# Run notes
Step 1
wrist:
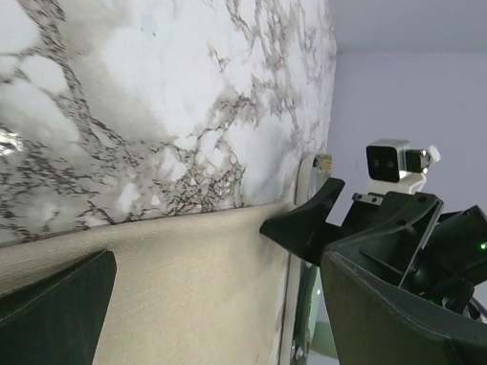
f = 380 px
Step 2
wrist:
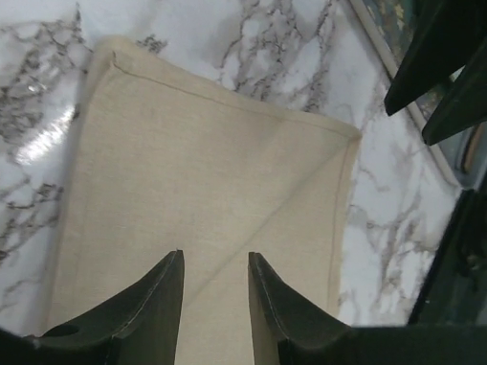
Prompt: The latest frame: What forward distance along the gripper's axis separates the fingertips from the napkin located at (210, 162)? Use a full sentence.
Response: The remaining forward travel before the fingers are even with the napkin located at (210, 162) is 4.7 in.

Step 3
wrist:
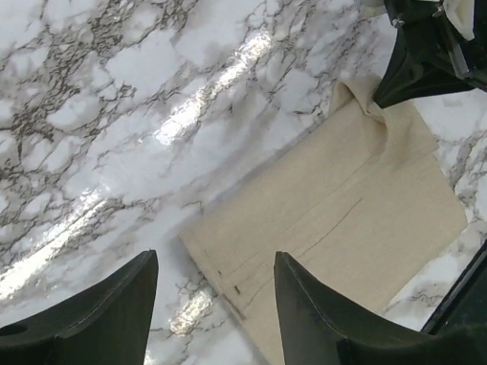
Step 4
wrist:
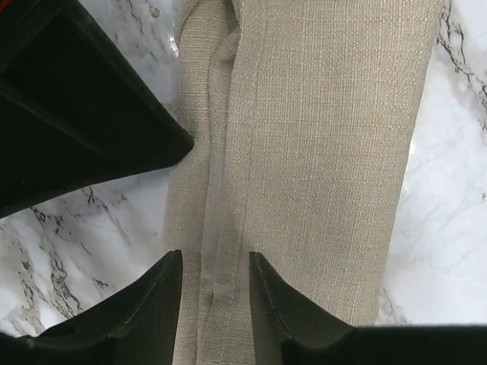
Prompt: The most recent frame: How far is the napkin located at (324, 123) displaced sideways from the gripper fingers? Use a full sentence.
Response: Taken left-right from the claw, the napkin located at (324, 123) is located 1.6 in right.

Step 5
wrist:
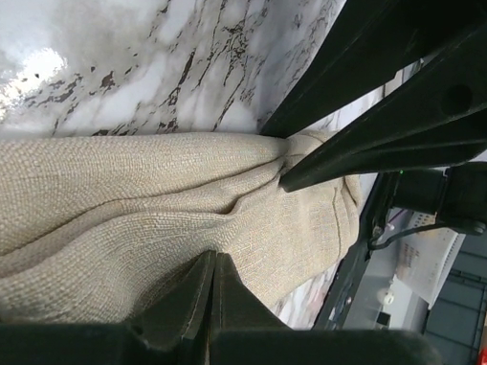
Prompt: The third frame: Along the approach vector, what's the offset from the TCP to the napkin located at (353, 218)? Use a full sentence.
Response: Depth-wise, along the approach, the napkin located at (353, 218) lies in front of the fingers by 5.4 in.

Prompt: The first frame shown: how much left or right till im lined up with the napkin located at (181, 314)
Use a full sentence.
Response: The left/right gap between the gripper fingers and the napkin located at (181, 314) measures 0.9 in left.

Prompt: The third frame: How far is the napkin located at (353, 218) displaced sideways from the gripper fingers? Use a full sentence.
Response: The left-right offset of the napkin located at (353, 218) with respect to the end effector is 4.7 in right.

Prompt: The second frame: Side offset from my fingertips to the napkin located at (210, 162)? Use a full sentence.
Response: The lateral offset of the napkin located at (210, 162) from the gripper fingertips is 0.3 in left.

